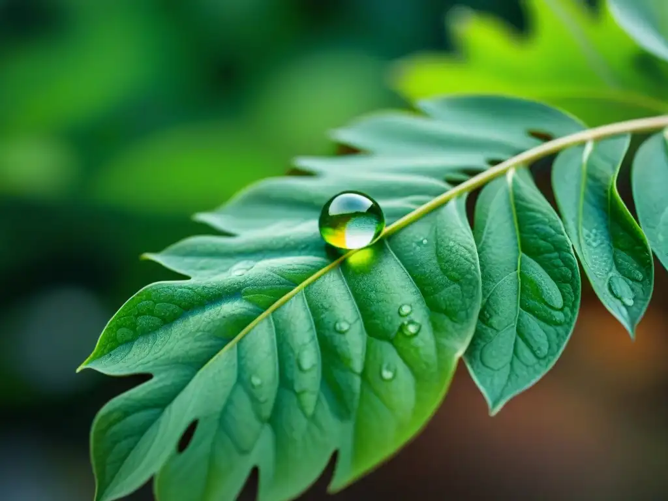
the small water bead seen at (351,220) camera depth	4.4 in
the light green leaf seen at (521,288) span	1.1 in
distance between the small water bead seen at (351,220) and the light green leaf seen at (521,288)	0.9 in
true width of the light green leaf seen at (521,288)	0.5 in
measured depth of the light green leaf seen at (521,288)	4.2 in
